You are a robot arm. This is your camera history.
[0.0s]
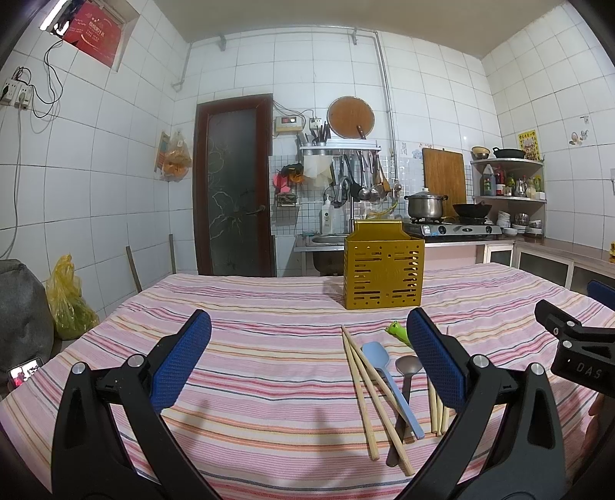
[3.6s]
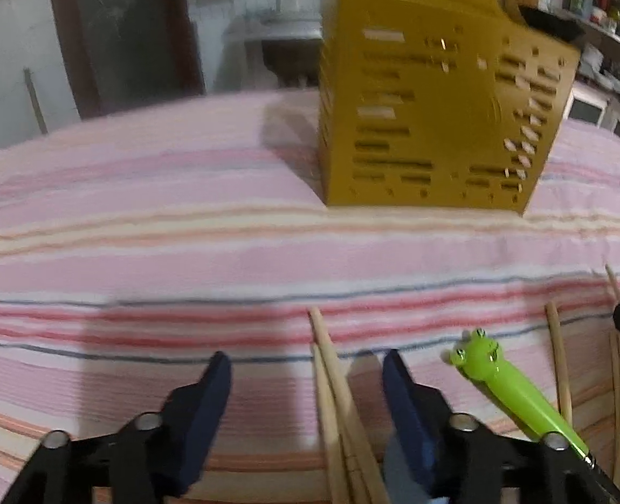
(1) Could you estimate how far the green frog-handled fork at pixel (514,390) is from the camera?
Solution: Around 0.109 m
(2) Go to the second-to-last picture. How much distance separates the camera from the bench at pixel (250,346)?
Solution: Around 0.306 m
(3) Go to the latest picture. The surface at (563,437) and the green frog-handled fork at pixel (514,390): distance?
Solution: Around 0.055 m
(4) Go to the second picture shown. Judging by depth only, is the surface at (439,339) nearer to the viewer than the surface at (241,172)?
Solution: Yes
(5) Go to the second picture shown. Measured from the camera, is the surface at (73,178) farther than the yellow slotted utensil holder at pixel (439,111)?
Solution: Yes
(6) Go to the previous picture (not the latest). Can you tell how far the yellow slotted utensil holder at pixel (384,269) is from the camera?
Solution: Around 0.422 m
